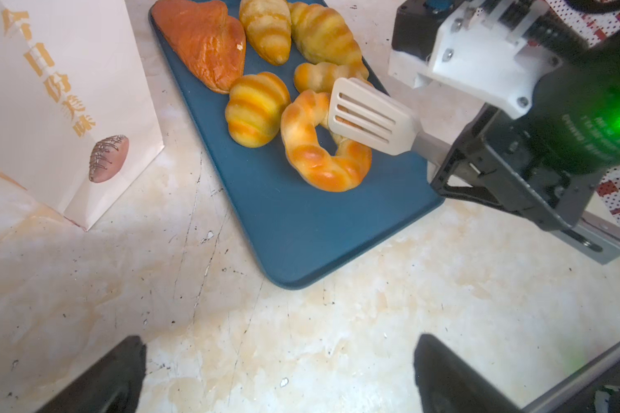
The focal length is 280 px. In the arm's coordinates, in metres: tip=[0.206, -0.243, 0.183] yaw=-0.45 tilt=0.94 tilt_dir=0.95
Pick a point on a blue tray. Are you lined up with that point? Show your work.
Blue tray: pixel (310, 228)
Spot straight below the gripper: (231, 346)
Gap right in the image ≈ 0.078 m
Gap up in the image ≈ 0.105 m
Image right, in the arm's axes = (cos(yaw), sin(yaw)) = (cos(-0.45), sin(-0.45)) = (0.900, -0.435)
Image up, in the arm's axes = (-sin(yaw), cos(yaw)) = (0.435, 0.900)
Move = gap right × image right + gap up × image up = 0.078 × (0.900, -0.435) + 0.105 × (0.435, 0.900) = (0.116, 0.061) m
New position = tip + move = (0.206, -0.243) + (0.116, 0.061) = (0.322, -0.182) m
Distance to move = √(0.116² + 0.061²) = 0.131 m
Lined up (within 0.02 m)? 0.131 ≥ 0.02, so no
